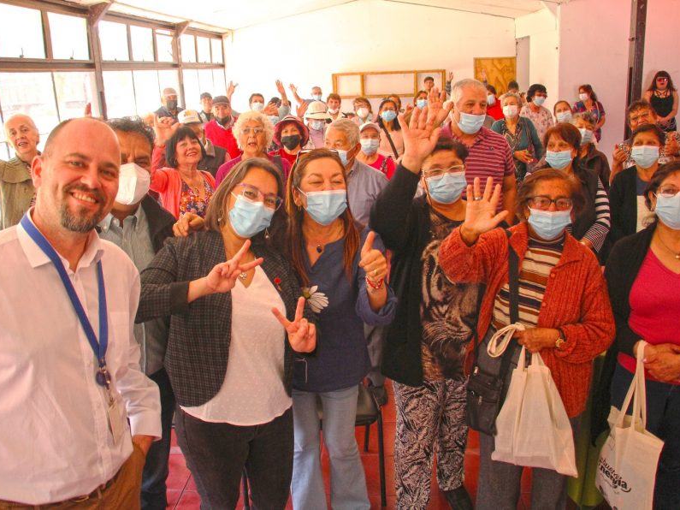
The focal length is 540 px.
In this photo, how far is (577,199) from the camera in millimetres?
2055

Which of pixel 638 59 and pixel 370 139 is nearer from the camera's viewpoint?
pixel 370 139

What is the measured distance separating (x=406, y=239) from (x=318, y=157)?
0.47 meters

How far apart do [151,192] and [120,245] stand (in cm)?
106

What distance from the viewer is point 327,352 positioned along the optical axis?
2.03m

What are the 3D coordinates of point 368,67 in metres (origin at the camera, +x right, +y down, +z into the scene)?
(0.69, -4.60, 13.18)

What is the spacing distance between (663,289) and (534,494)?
950 millimetres

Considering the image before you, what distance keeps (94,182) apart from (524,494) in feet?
8.18

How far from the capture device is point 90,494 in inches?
52.6

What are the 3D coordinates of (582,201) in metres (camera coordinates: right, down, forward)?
(0.93, -0.21, 2.07)

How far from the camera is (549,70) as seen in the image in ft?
31.7

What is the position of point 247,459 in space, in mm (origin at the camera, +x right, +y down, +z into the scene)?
(-333, 735, 1934)

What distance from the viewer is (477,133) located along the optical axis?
10.1 feet

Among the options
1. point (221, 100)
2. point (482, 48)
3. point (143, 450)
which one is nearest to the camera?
point (143, 450)

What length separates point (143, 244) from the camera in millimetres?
2196

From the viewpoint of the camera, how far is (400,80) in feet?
42.9

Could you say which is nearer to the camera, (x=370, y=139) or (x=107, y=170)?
(x=107, y=170)

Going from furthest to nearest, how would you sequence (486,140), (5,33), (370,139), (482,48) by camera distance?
(482,48) > (5,33) > (370,139) > (486,140)

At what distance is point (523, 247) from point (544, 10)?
966 centimetres

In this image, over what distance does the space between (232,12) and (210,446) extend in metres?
10.6

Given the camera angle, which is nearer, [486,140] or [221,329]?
[221,329]

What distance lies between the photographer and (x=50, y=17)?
21.4 feet

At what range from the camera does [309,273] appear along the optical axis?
6.67 feet
